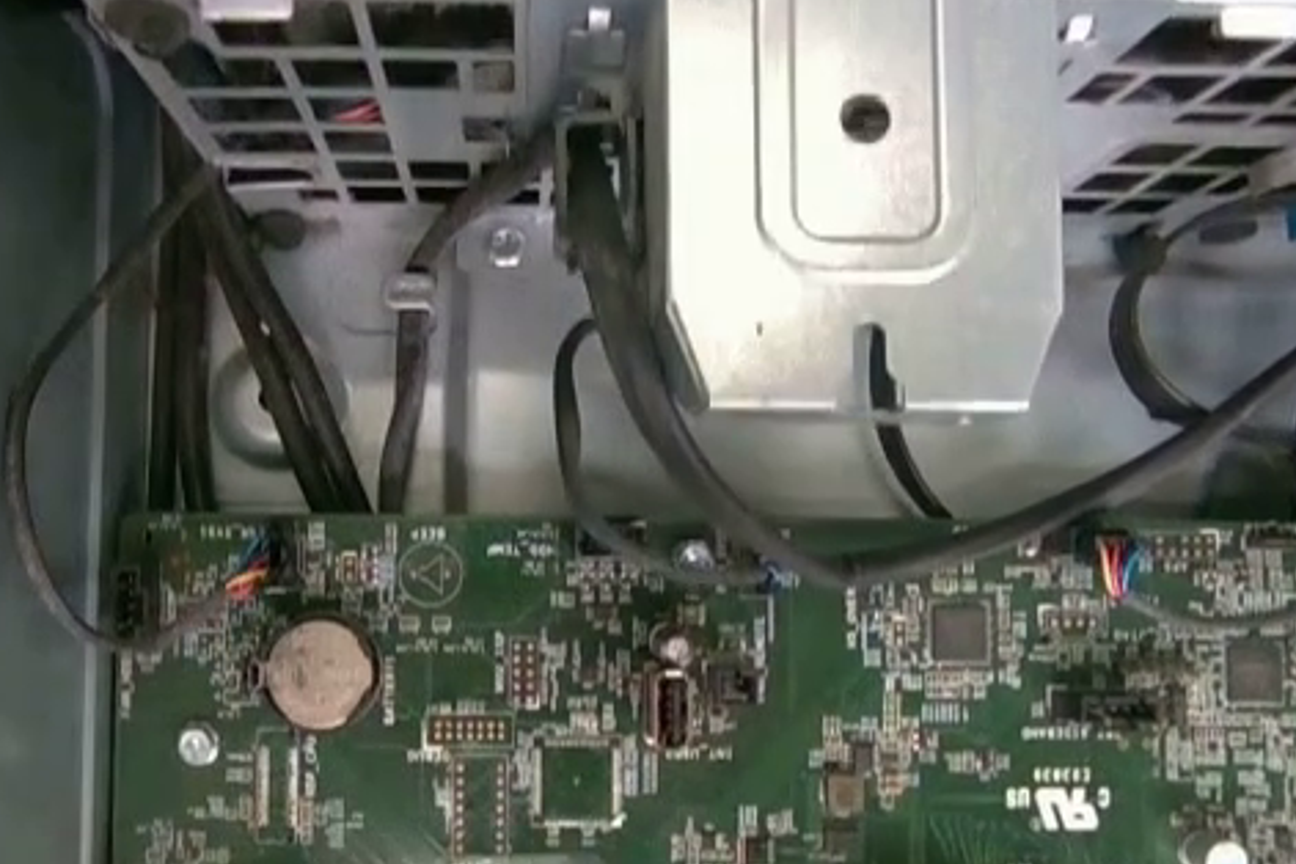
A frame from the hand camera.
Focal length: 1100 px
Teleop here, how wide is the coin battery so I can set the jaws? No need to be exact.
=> About 21 millimeters.
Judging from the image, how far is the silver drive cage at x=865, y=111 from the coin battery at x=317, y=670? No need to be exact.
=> About 132 millimeters.
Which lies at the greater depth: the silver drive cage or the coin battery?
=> The coin battery.
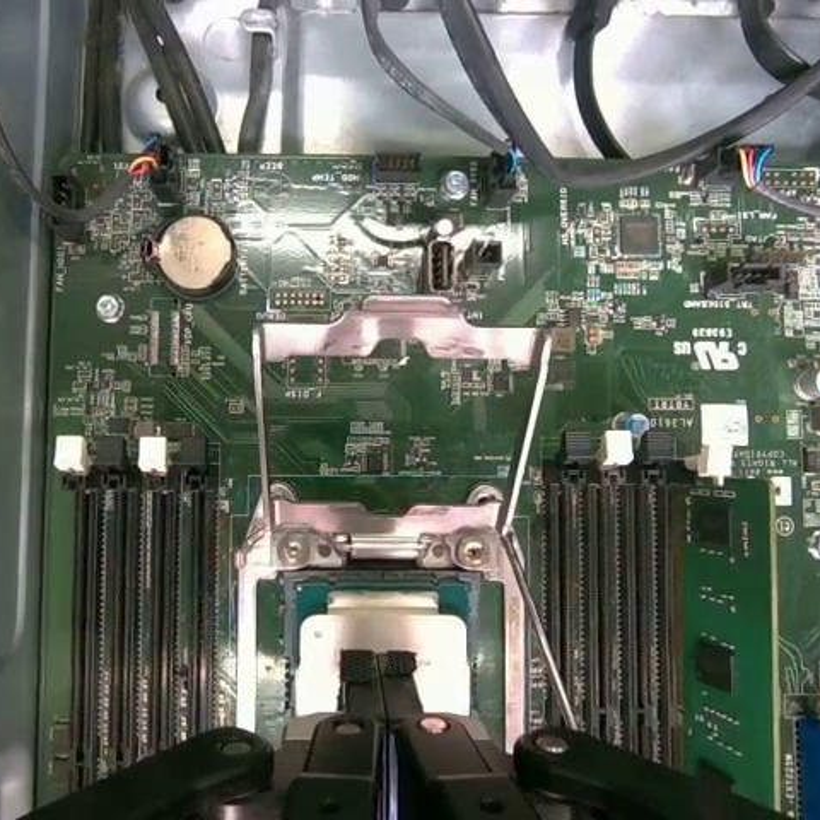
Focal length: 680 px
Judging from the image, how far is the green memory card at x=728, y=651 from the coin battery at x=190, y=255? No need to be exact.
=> About 165 millimeters.
